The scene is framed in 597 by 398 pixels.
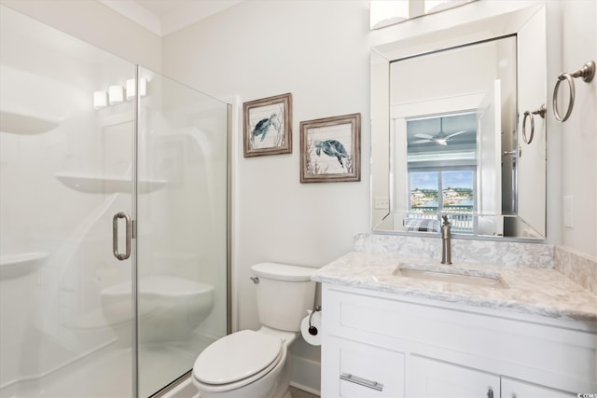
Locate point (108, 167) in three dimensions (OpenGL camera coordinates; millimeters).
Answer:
(-1013, 169, -1541)

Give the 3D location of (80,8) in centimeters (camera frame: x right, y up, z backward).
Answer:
(-141, 123, -187)

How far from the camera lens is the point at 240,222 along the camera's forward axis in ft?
6.64

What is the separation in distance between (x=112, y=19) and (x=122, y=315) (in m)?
2.00

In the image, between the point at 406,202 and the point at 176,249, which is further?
the point at 176,249

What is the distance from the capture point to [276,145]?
187cm

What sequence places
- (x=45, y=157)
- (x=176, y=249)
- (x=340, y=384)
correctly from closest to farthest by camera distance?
(x=340, y=384)
(x=45, y=157)
(x=176, y=249)

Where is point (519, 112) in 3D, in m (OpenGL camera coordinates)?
(0.99, 0.39, -1.30)

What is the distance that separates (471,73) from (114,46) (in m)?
2.29

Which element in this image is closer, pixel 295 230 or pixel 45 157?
pixel 45 157

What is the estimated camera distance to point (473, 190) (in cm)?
137

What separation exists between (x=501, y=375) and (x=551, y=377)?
118mm

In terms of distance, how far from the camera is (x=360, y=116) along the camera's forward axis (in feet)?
5.26

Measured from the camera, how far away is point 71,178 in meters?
1.42

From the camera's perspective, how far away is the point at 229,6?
6.81 feet

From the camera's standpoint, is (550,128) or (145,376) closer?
(550,128)

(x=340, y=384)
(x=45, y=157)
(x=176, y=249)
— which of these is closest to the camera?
(x=340, y=384)

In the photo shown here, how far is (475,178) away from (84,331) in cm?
211

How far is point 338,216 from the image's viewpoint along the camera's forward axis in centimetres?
167

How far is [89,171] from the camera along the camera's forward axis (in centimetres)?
148

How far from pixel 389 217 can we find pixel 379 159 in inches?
12.4

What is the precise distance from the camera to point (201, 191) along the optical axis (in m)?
1.92

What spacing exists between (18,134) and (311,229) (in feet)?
4.83
